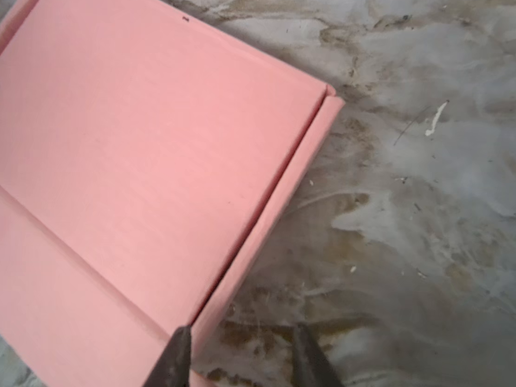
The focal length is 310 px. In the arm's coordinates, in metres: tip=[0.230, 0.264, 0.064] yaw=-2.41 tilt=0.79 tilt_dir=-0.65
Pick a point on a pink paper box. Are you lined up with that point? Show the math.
Pink paper box: pixel (95, 207)
Going straight down, the gripper lands at: (258, 319)
Gap right in the image ≈ -0.058 m
Gap up in the image ≈ 0.041 m
Image right, in the arm's axes = (cos(yaw), sin(yaw)) = (cos(-2.41), sin(-2.41)) = (-0.744, -0.668)
Image up, in the arm's axes = (-sin(yaw), cos(yaw)) = (0.668, -0.744)
Move = gap right * image right + gap up * image up = -0.058 * (-0.744, -0.668) + 0.041 * (0.668, -0.744) = (0.071, 0.008) m
New position = tip + move = (0.230, 0.264) + (0.071, 0.008) = (0.301, 0.272) m
Length of the move = sqrt(0.071^2 + 0.008^2) = 0.071 m
Lined up (within 0.02 m)? 0.071 >= 0.02, so no
